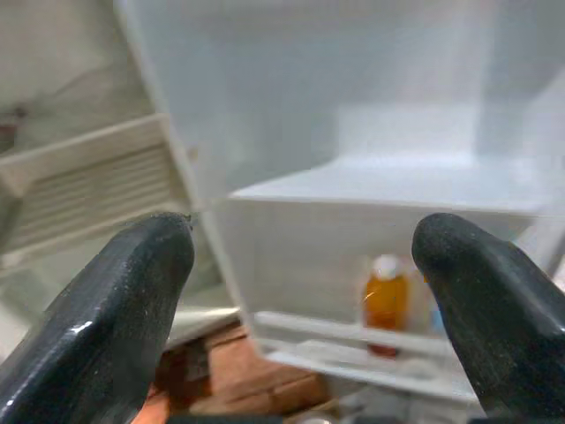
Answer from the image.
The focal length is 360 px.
Estimate the white cap's real width, not how big it looks in the image. Approx. 3.9 centimetres.
